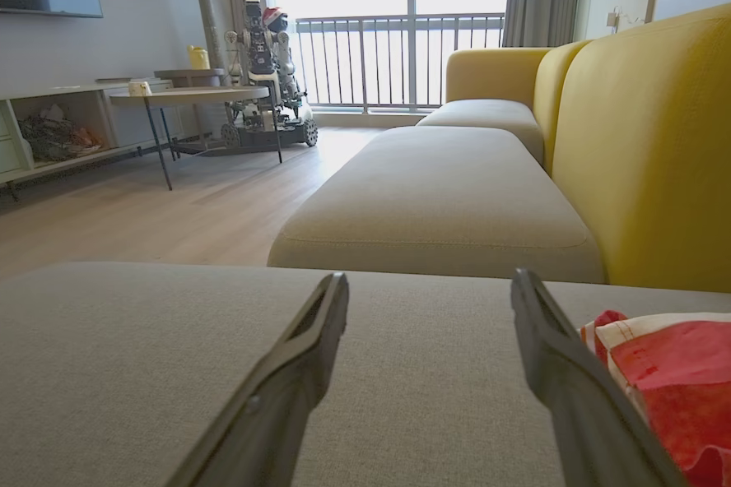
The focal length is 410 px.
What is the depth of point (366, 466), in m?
0.232
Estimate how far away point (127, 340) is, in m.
0.346
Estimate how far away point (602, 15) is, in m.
2.312
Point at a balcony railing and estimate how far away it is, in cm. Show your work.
Position in the image: (369, 58)
Endpoints: (397, 16), (399, 109)
Size in pixels = √((399 − 397)² + (109 − 16)²) = 93 px
Real size ≈ 80.5 cm
Distance = focal length × real size ÷ size in pixels = 410 × 80.5 ÷ 93 = 354.9 cm
